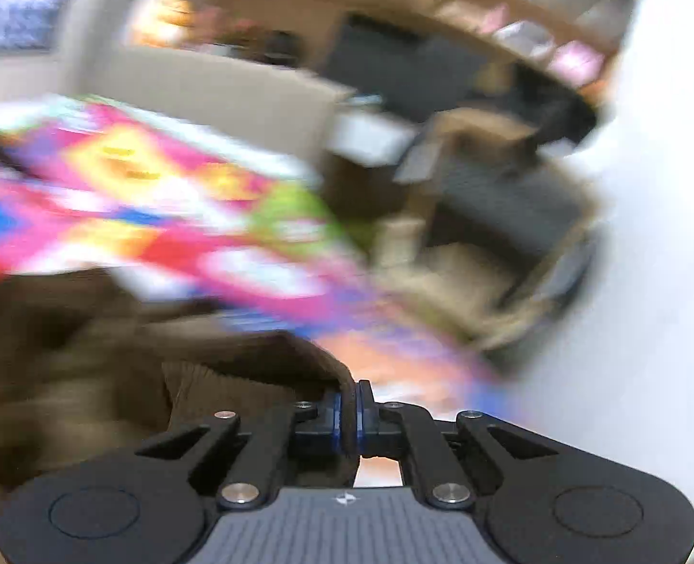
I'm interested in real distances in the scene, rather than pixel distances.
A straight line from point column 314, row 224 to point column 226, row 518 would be 90.6 centimeters long.
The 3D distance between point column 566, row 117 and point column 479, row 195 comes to 30.1 centimeters.
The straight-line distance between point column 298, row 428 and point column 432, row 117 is 157.3 centimeters.
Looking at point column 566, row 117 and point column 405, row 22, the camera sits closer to point column 566, row 117.
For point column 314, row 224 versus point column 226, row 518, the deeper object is point column 314, row 224.
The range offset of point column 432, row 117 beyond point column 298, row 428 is 133.0 centimeters.
